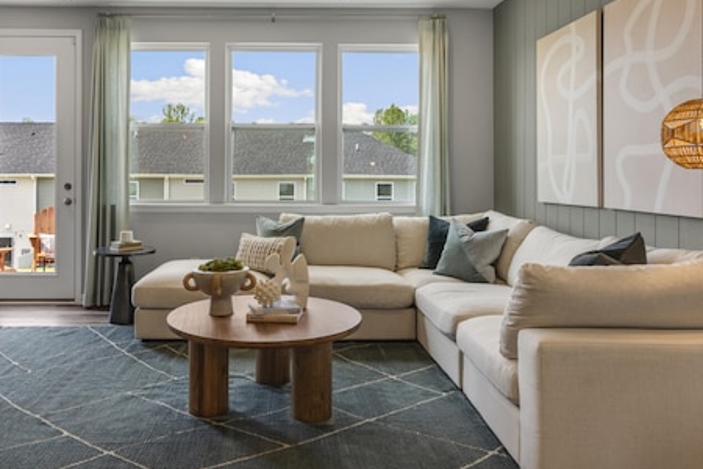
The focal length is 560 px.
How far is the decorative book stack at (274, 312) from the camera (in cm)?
276.2
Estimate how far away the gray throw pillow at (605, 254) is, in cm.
243.8
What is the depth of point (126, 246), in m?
4.445
